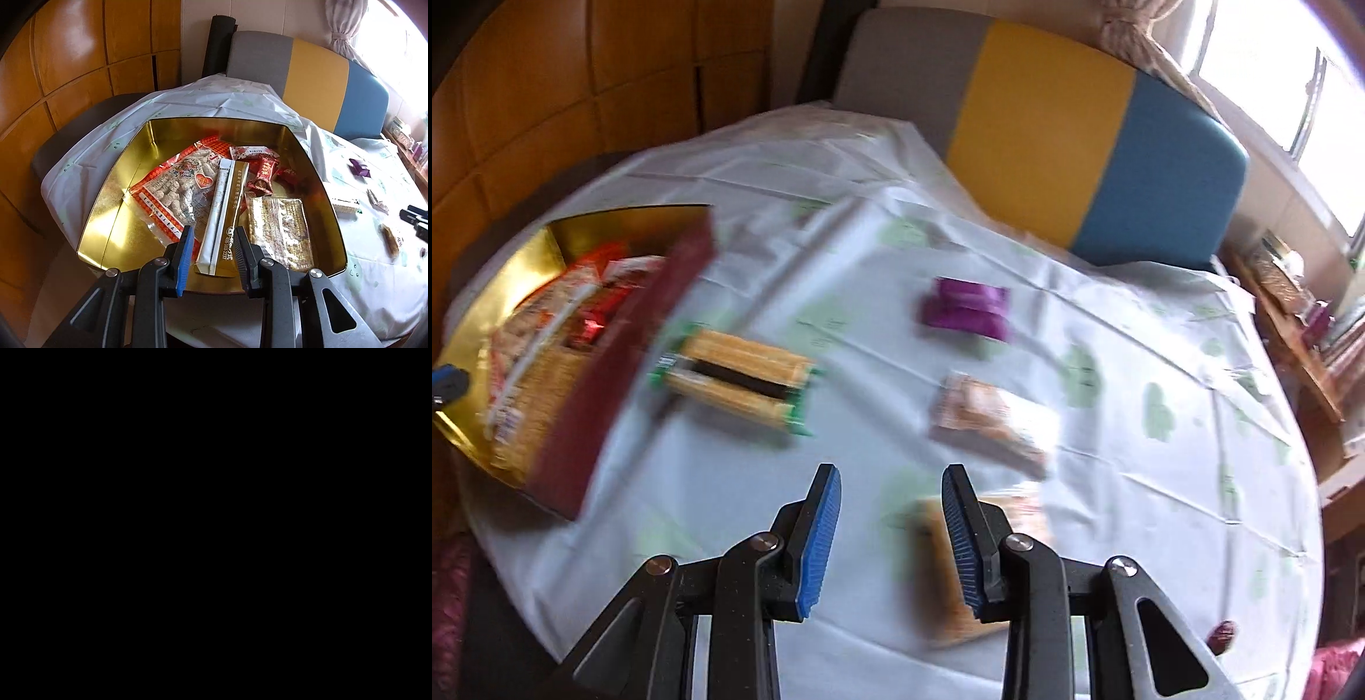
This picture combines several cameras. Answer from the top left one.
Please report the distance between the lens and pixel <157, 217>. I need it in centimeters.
Roughly 19.1 centimeters.
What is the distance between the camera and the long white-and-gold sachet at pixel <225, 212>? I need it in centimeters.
Roughly 19.4 centimeters from the viewpoint.
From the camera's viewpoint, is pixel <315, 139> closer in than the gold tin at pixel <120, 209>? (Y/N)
N.
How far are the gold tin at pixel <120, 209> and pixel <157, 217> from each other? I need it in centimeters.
It's about 6.7 centimeters.
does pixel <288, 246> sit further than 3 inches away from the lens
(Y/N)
Y.
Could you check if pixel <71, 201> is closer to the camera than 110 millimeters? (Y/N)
N.
